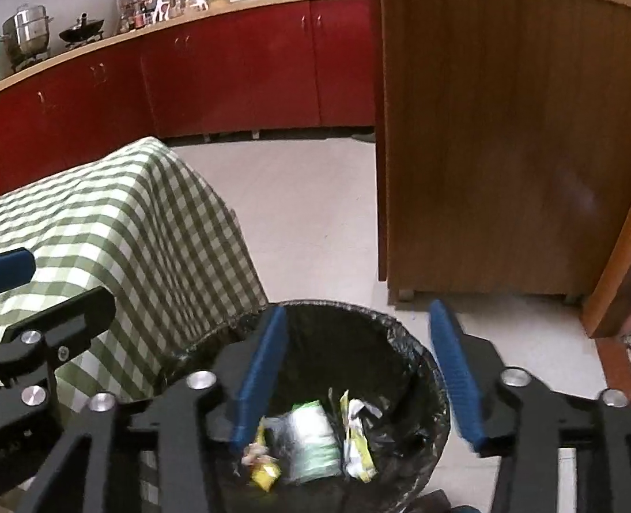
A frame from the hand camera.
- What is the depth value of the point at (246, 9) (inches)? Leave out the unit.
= 53.8
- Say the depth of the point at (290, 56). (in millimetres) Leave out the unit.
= 1493
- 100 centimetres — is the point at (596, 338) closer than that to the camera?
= Yep.
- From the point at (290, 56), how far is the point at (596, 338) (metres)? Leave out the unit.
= 1.657
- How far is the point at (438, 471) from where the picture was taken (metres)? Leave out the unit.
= 0.551
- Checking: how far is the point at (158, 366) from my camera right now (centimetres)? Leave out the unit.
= 26.8
